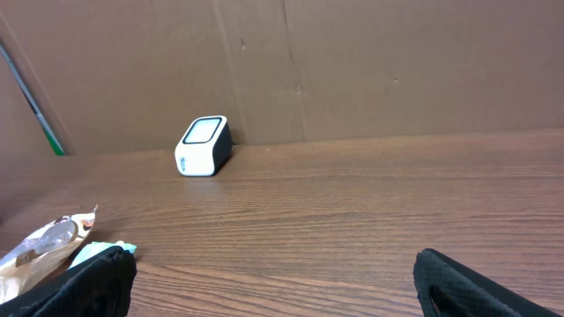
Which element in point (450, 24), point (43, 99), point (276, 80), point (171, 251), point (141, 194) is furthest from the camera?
point (43, 99)

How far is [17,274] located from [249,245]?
277 millimetres

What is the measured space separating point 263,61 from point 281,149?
0.628 feet

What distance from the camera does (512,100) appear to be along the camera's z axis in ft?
1.669

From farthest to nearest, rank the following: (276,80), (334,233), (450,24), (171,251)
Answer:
(276,80)
(450,24)
(171,251)
(334,233)

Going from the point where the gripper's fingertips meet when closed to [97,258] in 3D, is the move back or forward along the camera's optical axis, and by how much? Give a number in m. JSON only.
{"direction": "back", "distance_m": 0.017}

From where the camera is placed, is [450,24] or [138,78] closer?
[450,24]

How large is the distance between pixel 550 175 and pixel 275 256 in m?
0.393

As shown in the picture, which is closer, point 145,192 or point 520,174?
point 520,174

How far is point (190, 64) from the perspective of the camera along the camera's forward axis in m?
0.656

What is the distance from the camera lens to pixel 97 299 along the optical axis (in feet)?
0.241

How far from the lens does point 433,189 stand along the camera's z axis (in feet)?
1.350

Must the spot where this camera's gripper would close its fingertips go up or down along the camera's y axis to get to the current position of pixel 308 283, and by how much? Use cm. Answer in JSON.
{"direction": "down", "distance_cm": 10.1}

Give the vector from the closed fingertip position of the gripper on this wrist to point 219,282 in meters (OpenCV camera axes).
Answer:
(-0.069, 0.110, 0.235)

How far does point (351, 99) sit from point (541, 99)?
32.5cm

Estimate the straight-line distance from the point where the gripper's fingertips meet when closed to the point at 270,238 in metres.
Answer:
0.296

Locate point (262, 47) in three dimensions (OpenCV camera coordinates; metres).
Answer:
(-0.036, -0.227, 0.587)

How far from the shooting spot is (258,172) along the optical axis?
560 millimetres

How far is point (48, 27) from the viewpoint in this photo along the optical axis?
740mm

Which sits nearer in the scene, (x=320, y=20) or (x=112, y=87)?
(x=320, y=20)

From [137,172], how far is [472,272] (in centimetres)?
71.3

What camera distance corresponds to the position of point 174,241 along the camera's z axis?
41.2 centimetres

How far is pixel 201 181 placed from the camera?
0.565m

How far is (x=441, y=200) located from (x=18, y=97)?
1.226 meters

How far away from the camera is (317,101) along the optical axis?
1.994ft

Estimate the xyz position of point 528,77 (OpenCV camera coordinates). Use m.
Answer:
(0.428, -0.137, 0.487)

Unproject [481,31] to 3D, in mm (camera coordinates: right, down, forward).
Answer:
(339, -212, 474)
